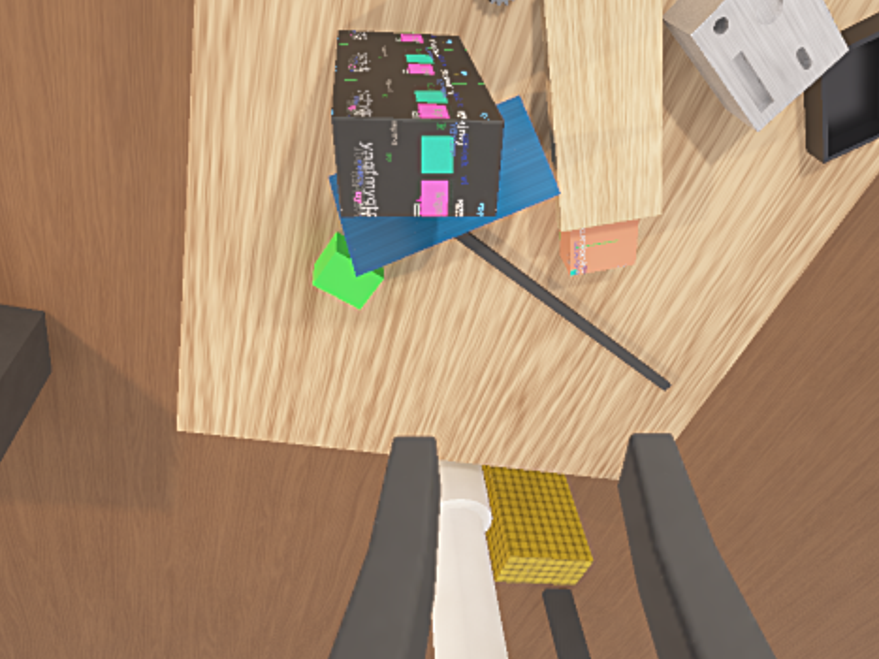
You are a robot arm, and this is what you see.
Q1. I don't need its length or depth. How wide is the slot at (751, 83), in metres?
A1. 0.010 m

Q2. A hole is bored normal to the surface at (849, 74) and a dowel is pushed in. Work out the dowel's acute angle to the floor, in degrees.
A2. 90 deg

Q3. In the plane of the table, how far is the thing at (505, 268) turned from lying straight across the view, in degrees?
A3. 39 deg

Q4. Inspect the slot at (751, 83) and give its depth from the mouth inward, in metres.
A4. 0.008 m

